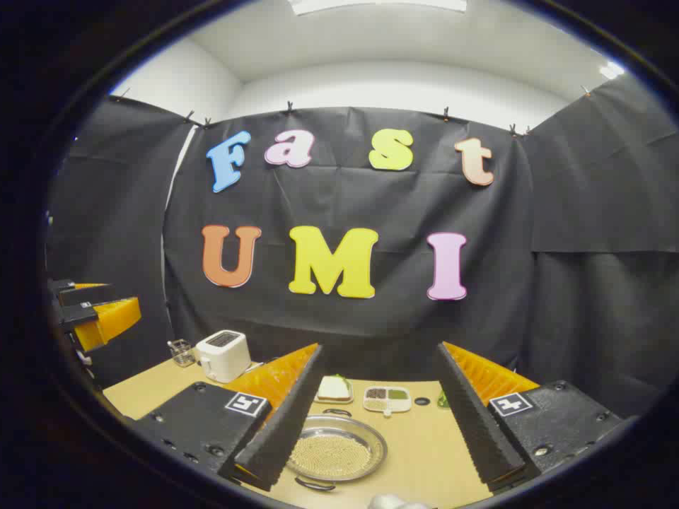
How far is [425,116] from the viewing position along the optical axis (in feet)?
2.95

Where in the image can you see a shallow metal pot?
(337,449)

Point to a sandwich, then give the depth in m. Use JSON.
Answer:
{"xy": [333, 388], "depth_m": 0.650}

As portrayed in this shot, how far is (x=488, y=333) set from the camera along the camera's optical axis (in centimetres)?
78.4

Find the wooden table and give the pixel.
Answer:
[417, 445]

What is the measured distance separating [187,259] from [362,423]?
1.05 metres

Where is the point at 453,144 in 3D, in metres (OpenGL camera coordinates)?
(0.513, 0.602, -0.865)

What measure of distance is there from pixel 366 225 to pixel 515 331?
879mm

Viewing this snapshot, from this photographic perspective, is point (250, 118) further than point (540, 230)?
Yes

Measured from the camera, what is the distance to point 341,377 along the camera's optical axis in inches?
28.32

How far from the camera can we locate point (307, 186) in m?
0.98

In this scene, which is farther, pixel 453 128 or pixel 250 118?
pixel 250 118

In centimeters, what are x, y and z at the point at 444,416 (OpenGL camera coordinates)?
(29.6, -57.5, -47.9)

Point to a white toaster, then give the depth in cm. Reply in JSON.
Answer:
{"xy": [223, 353], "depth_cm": 64.4}

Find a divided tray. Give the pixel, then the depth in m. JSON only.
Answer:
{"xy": [386, 399], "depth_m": 0.602}

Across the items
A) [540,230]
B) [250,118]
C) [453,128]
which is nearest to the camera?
[540,230]

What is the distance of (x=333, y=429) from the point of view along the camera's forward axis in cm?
47.1

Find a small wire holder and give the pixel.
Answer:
(182,352)

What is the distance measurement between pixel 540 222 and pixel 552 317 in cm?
48.2

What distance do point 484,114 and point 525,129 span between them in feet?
0.90

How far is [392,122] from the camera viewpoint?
933 mm

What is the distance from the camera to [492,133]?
0.81 metres

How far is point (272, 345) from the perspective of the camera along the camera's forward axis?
93.0 centimetres
